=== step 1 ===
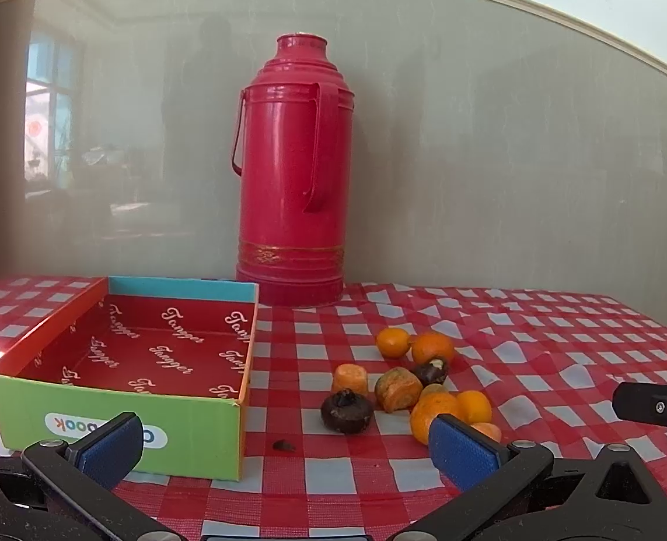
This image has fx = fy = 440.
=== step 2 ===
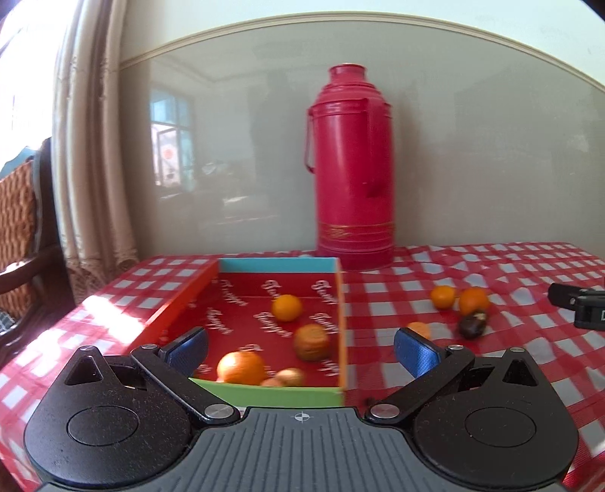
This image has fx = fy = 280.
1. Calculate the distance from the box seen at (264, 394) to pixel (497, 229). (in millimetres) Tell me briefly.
The actual distance between the box seen at (264, 394) and pixel (497, 229) is close to 681 mm.
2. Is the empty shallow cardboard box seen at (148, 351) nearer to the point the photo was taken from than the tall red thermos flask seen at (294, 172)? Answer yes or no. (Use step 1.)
yes
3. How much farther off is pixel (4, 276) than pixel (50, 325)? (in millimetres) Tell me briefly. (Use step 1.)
Relative to the camera, pixel (4, 276) is deeper than pixel (50, 325) by 338 mm.
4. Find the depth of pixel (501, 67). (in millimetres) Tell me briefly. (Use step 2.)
Along the camera's viewing axis, pixel (501, 67) is 444 mm out.
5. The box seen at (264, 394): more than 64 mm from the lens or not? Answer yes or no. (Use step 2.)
yes
